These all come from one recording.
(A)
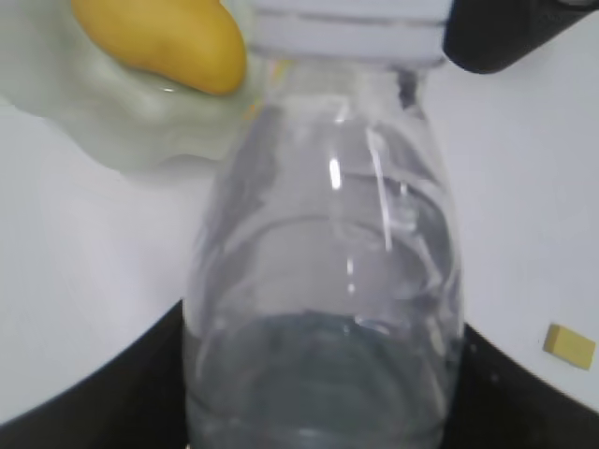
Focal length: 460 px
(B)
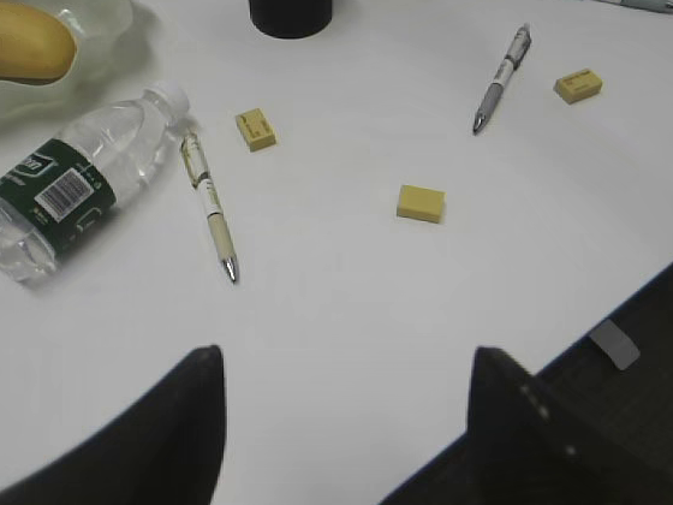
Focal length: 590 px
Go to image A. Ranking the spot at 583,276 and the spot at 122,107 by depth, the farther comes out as the spot at 583,276.
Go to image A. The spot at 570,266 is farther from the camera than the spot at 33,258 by 6.4 cm.
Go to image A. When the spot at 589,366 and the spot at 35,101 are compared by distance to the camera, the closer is the spot at 35,101.
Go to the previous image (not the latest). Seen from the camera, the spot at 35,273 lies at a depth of 29.5 cm.
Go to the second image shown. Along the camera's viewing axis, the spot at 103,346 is 36.5 cm out.
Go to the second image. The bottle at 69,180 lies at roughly 37.3 cm from the camera.
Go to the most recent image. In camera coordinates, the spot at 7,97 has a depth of 43.8 cm.
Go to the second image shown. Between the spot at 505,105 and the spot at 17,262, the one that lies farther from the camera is the spot at 505,105.
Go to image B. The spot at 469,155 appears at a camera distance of 45.1 cm.
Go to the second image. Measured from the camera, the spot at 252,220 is 41.8 cm away.
